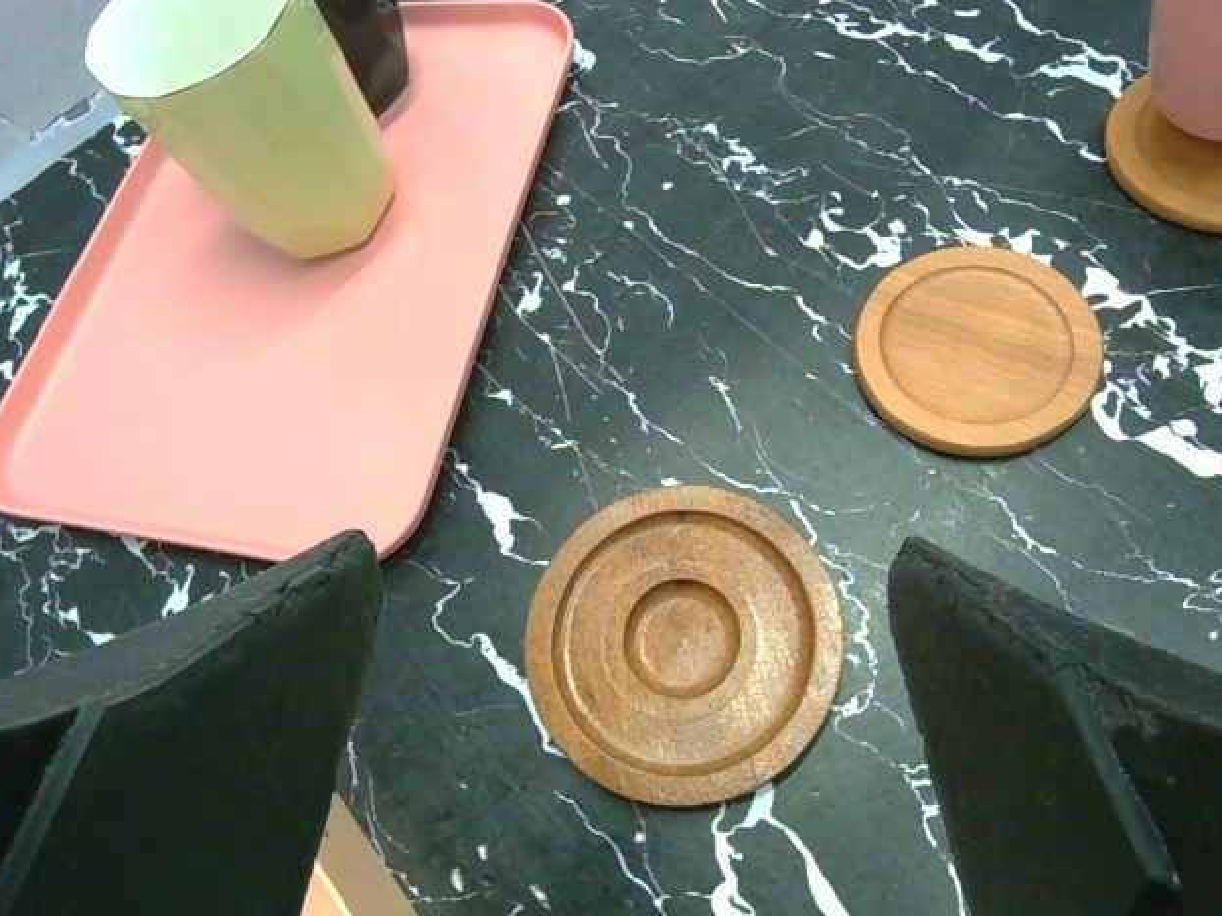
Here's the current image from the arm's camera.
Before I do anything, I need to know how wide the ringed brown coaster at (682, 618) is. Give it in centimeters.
10.7 cm
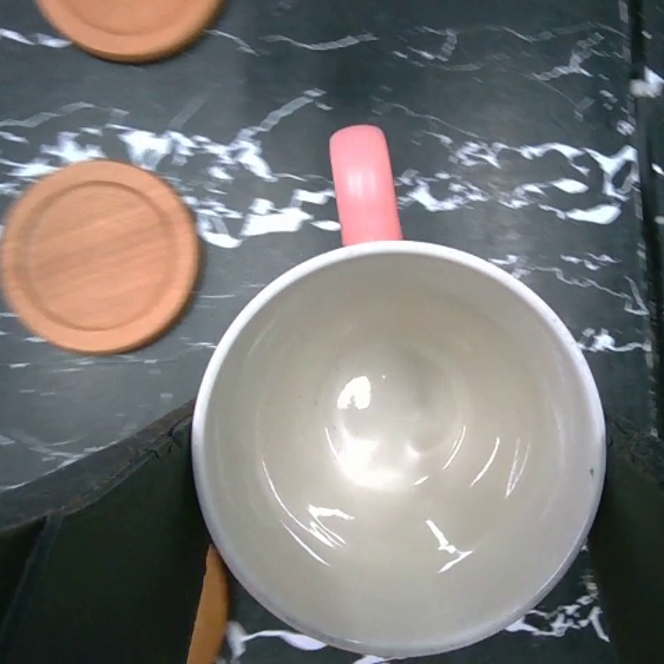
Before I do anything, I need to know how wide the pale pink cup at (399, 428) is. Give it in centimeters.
7.9 cm
